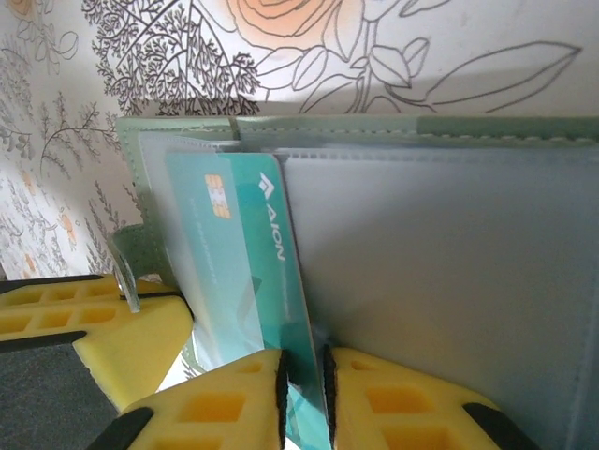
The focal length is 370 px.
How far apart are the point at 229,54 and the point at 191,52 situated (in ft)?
0.050

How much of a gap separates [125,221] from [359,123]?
12.8 cm

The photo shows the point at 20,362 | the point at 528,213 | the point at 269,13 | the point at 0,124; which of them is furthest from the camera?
the point at 0,124

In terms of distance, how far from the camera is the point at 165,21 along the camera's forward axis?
97mm

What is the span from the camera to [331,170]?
0.237 feet

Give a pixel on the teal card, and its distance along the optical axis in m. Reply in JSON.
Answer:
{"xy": [234, 253], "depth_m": 0.102}

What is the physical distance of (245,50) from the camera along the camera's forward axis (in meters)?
0.082

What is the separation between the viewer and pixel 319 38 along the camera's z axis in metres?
0.070

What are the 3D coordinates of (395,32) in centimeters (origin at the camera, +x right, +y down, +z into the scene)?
(1.5, -3.2, 6.0)

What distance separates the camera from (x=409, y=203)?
64 mm

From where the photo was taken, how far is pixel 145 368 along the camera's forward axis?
11.9 cm

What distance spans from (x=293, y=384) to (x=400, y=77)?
0.084 metres

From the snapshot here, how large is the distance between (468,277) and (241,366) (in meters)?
0.051

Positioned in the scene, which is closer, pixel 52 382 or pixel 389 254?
pixel 389 254

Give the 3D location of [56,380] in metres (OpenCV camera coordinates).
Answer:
(-0.070, 0.044, 0.103)

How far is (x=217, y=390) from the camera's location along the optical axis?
0.071 m

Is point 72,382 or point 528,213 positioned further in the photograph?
point 72,382

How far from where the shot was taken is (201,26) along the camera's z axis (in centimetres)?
8.9
